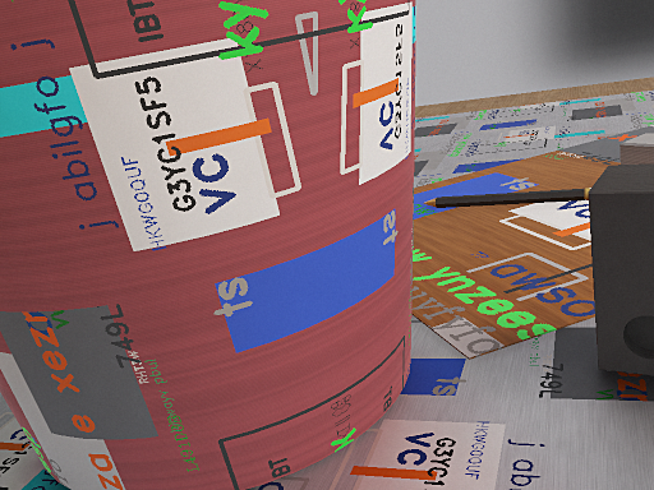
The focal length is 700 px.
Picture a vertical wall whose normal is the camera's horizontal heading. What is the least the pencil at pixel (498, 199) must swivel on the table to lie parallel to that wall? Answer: 22 degrees
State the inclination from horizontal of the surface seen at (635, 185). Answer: 1 degree
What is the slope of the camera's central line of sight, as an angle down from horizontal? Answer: 18 degrees
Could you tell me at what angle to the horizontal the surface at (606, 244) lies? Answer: 90 degrees
